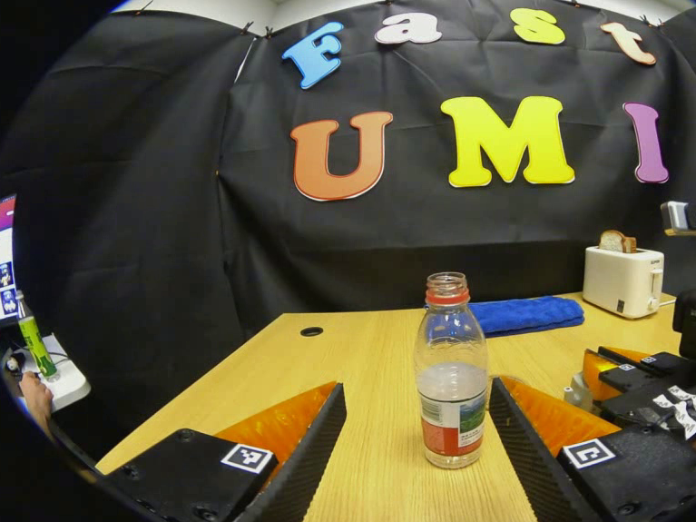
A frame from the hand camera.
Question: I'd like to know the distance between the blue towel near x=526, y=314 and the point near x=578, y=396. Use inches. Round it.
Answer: Between the blue towel near x=526, y=314 and the point near x=578, y=396, the distance is 13 inches.

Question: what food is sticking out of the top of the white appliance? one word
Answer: bread

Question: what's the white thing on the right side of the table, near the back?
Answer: it's a toaster.

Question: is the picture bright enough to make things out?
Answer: yeah, it's well lit and easy to see.

